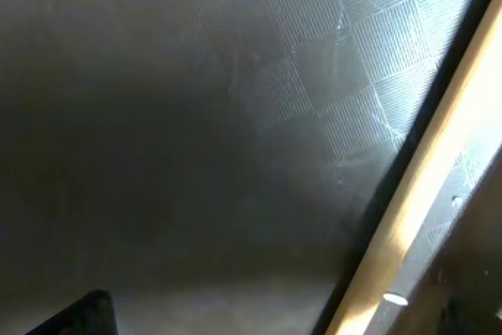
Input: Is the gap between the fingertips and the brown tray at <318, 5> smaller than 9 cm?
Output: Yes
